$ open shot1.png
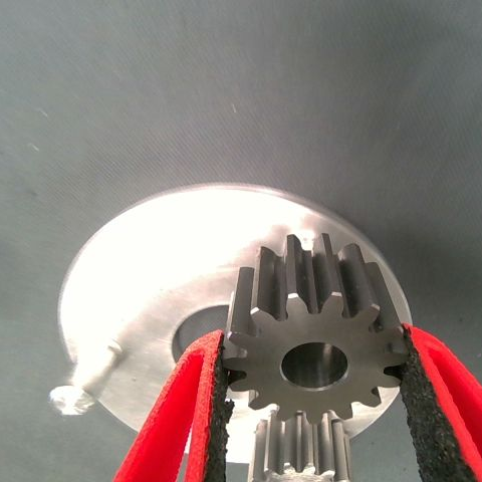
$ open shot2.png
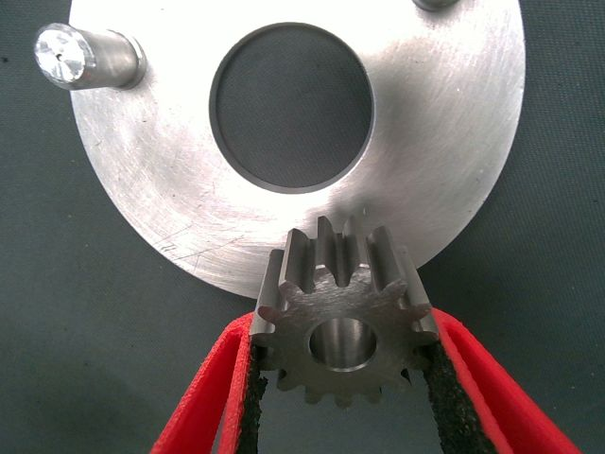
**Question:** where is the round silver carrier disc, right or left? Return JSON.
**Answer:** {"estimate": "right"}

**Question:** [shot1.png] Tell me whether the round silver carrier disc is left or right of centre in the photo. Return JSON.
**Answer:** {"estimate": "left"}

